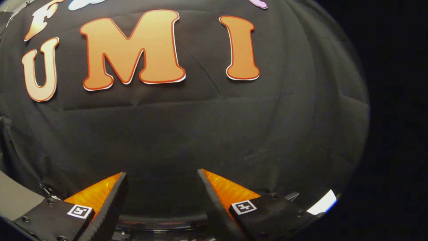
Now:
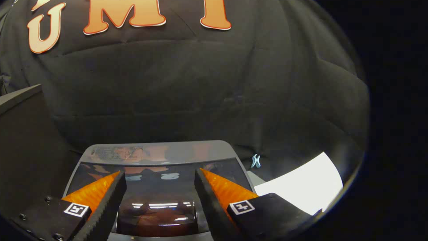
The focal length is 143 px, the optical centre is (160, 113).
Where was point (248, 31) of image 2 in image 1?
[275, 76]
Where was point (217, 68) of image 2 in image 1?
[242, 128]
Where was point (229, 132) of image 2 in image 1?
[245, 181]
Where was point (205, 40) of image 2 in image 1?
[231, 97]
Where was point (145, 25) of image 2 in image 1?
[160, 82]
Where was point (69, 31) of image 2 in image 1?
[67, 82]
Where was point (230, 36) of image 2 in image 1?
[257, 87]
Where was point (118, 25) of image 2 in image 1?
[125, 81]
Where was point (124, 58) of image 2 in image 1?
[136, 124]
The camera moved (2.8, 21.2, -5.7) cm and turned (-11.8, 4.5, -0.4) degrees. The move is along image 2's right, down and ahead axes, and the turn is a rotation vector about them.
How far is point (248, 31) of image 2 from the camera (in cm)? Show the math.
Match in image 1: (275, 76)
Lens distortion: too large to triangulate
Estimated depth: about 51.4 cm
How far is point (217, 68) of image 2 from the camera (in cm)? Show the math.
Match in image 1: (242, 128)
Lens distortion: too large to triangulate
Estimated depth: about 62.0 cm
